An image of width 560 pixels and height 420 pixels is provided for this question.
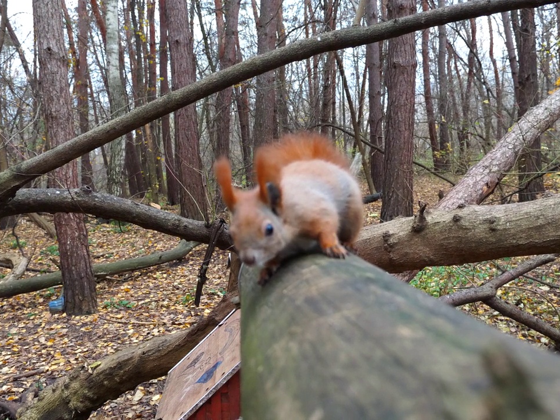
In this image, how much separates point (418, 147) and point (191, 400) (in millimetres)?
16183

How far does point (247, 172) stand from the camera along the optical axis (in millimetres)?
10693

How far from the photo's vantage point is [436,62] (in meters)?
21.1

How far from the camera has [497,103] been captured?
39.8 ft

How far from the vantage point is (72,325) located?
665 centimetres

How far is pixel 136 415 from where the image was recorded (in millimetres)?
4550

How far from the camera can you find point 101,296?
7.73 meters

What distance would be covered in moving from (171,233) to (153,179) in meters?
13.7

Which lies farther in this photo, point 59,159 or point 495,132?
point 495,132

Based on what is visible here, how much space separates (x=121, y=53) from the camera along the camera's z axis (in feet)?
59.2

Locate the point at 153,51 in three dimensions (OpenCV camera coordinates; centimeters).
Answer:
(-454, -569, 1715)

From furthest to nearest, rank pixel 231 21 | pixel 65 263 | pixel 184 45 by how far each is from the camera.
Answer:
pixel 231 21
pixel 184 45
pixel 65 263

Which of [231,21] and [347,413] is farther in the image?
[231,21]

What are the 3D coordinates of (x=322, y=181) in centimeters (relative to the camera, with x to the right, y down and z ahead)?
(16, -11, 183)

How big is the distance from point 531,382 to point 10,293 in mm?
8330

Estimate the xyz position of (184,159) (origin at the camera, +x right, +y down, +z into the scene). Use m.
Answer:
(-2.00, -1.06, 10.06)

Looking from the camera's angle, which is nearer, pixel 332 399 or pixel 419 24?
pixel 332 399

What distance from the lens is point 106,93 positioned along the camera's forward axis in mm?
21456

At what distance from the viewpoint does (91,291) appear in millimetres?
7034

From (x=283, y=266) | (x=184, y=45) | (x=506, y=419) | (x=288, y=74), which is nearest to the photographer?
(x=506, y=419)

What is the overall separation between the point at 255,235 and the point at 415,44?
23.2ft

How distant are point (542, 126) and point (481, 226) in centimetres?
279

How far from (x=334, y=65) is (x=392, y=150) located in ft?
14.9
